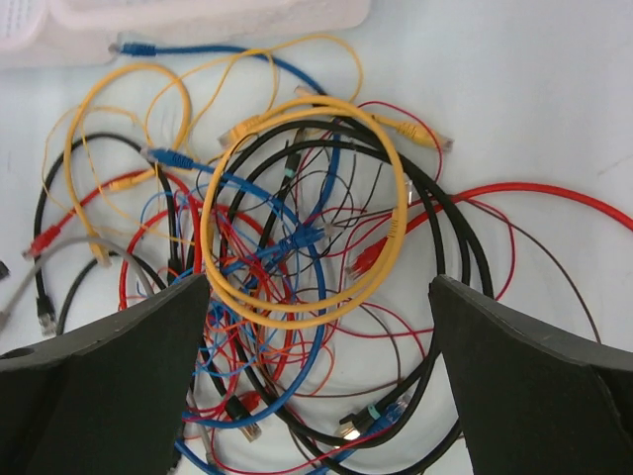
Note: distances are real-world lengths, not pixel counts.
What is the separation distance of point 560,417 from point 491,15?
31.0 centimetres

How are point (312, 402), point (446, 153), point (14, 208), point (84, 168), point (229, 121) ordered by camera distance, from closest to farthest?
1. point (446, 153)
2. point (312, 402)
3. point (229, 121)
4. point (84, 168)
5. point (14, 208)

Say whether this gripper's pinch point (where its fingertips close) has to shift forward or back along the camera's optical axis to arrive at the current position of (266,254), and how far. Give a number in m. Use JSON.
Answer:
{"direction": "forward", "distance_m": 0.153}

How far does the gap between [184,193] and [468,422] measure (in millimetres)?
312

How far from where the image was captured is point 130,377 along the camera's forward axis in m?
0.09

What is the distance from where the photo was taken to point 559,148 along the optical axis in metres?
0.27

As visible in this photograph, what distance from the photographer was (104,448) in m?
0.08

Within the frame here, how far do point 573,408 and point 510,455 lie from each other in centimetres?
3.1

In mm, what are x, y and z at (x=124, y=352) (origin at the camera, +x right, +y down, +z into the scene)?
(-44, 25, 87)

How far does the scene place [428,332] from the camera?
291 millimetres

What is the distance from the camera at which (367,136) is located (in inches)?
11.48

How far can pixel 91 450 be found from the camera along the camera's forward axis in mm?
76

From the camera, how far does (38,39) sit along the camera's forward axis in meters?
0.31

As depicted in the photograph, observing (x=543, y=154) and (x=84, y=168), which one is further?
(x=84, y=168)

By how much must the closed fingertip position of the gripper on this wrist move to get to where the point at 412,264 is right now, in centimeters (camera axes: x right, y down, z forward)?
(7.2, 0.2, 14.8)

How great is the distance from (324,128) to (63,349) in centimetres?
25.7

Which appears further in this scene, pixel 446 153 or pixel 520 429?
pixel 446 153

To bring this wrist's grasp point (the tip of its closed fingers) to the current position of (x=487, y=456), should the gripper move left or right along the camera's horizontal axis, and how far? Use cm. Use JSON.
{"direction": "right", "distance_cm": 4.5}

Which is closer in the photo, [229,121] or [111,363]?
[111,363]

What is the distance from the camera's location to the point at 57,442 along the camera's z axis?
67 mm

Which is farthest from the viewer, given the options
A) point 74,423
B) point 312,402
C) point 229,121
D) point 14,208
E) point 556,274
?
point 14,208

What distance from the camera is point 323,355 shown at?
316mm

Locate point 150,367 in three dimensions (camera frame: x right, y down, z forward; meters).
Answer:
(-0.044, 0.033, 0.100)

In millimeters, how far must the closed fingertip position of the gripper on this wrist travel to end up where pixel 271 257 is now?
175

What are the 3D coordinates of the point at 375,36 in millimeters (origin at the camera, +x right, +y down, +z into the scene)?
(45, -168, 317)

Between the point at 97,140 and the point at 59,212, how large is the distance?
9.2cm

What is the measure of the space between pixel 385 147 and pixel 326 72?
0.10 meters
